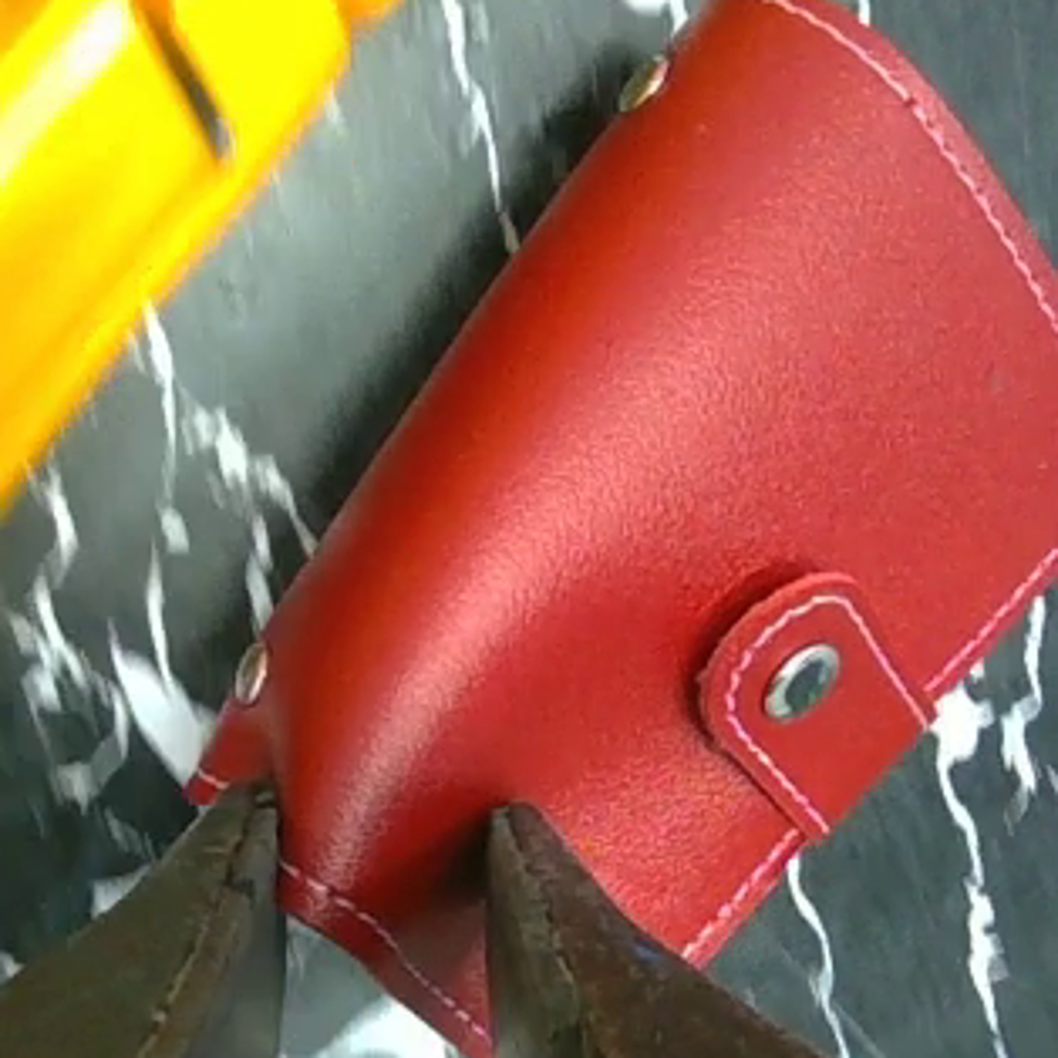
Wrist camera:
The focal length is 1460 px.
the red stitched card holder longest visible dimension ... 10.3 centimetres
grip width for the red stitched card holder ... 6.6 centimetres
the red stitched card holder depth (from camera) ... 14.7 centimetres
